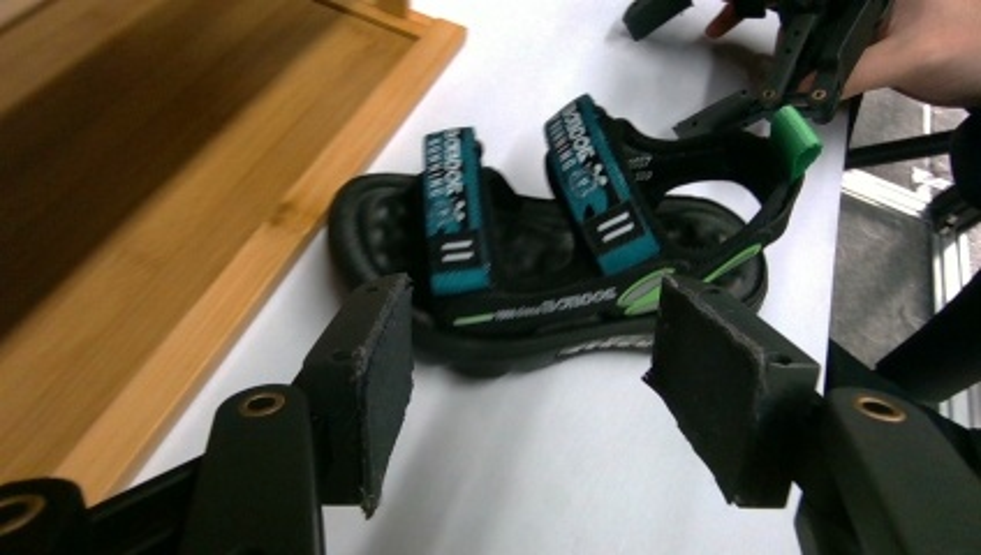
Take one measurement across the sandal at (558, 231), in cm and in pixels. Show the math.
Physical span: about 16.6 cm
Endpoints: (340, 267), (794, 194)
Span in the image = sqrt((794 - 340)^2 + (267 - 194)^2) = 460 px
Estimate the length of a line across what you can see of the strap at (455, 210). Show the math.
Physical span: about 2.1 cm
Endpoints: (424, 214), (481, 208)
Span in the image = sqrt((481 - 424)^2 + (214 - 208)^2) = 57 px
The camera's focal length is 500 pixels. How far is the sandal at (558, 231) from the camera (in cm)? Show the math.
Depth = focal length * physical span / span in the image = 500 * 16.6 / 460 = 18.0 cm
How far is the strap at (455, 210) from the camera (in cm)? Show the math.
Depth = focal length * physical span / span in the image = 500 * 2.1 / 57 = 18.4 cm
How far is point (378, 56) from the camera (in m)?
0.286
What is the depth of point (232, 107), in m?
0.256
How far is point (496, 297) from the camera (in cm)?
17.5
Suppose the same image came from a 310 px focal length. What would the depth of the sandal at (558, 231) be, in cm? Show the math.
Depth = focal length * physical span / span in the image = 310 * 16.6 / 460 = 11.2 cm
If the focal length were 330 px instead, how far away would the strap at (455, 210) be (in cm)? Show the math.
Depth = focal length * physical span / span in the image = 330 * 2.1 / 57 = 12.2 cm
